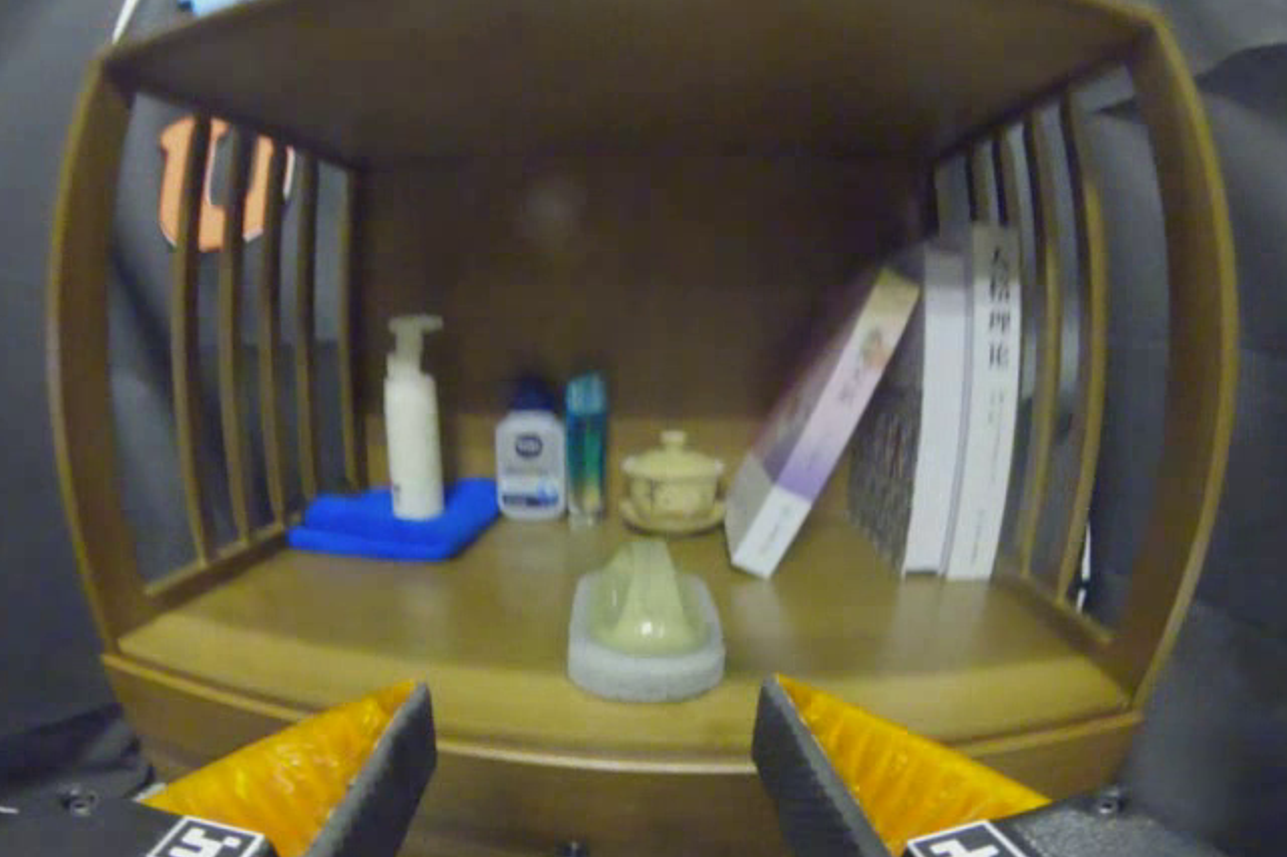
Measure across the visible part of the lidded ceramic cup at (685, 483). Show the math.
Physical size ~ 8.0 cm
Opposite edges: (623, 483), (725, 483)
Size in pixels = 725 - 623 = 102 px
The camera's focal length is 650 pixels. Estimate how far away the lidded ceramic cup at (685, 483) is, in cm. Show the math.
Depth = focal length * physical size / size in pixels = 650 * 8.0 / 102 = 51.0 cm
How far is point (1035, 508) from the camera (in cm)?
34.0
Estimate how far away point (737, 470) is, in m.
0.558
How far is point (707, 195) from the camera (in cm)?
51.6
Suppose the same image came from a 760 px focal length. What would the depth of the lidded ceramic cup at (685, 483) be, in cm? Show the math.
Depth = focal length * physical size / size in pixels = 760 * 8.0 / 102 = 59.6 cm
